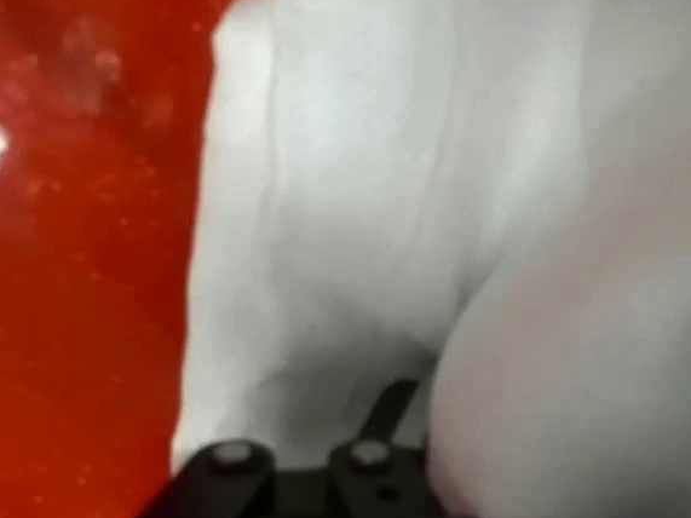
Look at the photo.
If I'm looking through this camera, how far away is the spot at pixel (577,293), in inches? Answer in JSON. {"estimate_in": 4.1}
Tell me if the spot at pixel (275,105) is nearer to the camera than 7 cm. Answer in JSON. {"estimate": false}
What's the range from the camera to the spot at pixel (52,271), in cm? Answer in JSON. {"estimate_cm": 15.1}
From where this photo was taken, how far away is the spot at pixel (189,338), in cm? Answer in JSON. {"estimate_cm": 15.8}
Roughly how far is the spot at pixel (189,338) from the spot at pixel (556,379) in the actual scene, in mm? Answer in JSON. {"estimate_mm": 76}
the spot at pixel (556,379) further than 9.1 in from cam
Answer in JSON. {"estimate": false}
